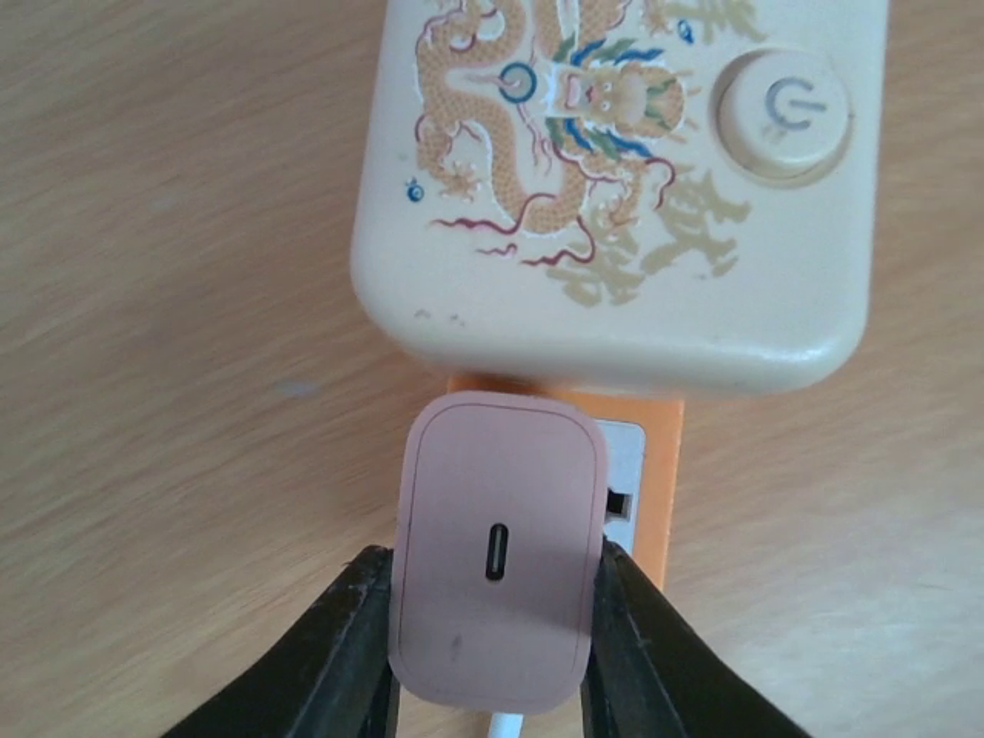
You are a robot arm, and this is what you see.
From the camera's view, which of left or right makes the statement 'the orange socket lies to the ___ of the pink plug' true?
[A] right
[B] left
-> A
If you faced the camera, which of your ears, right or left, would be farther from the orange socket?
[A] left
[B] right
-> B
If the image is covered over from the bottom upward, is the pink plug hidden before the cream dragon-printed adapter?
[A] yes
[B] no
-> A
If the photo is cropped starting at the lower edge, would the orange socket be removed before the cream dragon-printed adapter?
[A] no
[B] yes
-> B
